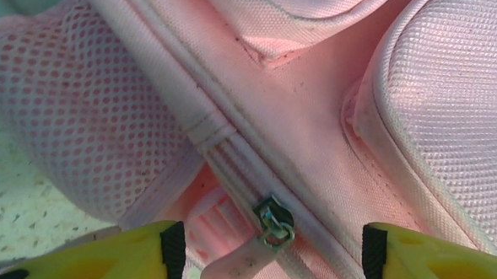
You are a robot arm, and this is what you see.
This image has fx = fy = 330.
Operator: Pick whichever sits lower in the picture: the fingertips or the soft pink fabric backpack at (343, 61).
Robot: the fingertips
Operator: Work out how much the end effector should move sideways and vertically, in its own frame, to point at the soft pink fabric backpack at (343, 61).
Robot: right 2.6 centimeters, then up 3.7 centimeters
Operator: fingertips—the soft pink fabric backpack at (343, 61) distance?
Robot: 6.7 centimeters
